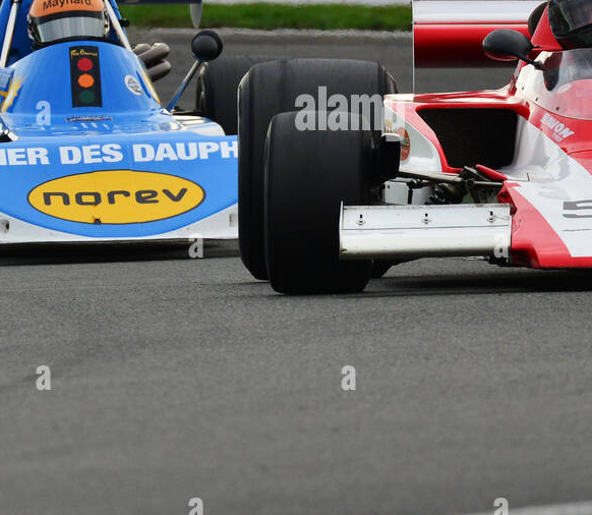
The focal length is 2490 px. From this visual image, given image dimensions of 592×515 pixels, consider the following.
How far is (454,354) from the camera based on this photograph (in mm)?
7047

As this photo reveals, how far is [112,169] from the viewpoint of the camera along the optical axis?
9.93 metres

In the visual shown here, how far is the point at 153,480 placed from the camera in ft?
18.2

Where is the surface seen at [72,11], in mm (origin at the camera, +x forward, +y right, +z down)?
(11061, -991, -1090)

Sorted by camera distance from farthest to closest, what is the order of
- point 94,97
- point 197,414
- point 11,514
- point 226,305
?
point 94,97 > point 226,305 > point 197,414 > point 11,514

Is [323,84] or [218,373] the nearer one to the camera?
[218,373]

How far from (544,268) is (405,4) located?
10.2m

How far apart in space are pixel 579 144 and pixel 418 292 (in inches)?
29.9

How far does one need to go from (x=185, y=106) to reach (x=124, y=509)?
11.3 m

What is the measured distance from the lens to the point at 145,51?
1207 cm

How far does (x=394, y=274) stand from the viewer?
9.53 metres

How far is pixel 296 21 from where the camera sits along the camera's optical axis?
18.1m

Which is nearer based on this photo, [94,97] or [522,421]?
[522,421]

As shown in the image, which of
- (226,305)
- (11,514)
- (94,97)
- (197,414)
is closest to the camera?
(11,514)

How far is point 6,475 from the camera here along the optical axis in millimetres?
5605

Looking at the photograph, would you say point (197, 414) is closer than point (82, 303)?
Yes

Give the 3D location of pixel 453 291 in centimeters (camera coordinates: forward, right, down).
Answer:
(860, 54, 12)

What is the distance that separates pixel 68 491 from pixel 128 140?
475 cm

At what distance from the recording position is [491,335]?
737 centimetres

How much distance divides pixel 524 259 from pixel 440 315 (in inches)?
14.3

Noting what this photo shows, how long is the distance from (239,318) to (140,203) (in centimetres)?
206

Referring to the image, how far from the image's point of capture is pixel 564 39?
30.0 ft

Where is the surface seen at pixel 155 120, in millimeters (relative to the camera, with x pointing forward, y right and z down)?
(10884, -615, -597)
